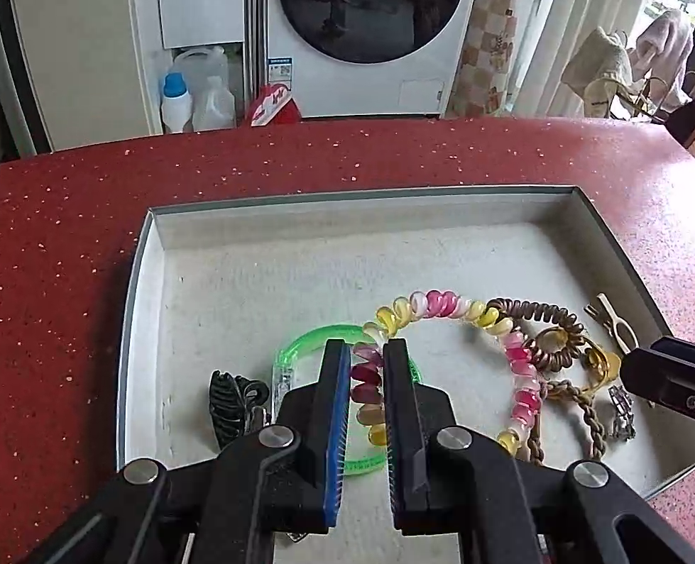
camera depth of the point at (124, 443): 16 centimetres
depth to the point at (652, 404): 21 centimetres
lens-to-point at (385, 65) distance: 114 centimetres
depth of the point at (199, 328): 23 centimetres
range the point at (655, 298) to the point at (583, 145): 19 centimetres
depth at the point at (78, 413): 19 centimetres
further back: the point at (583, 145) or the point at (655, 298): the point at (583, 145)
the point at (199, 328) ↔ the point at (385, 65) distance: 113 centimetres
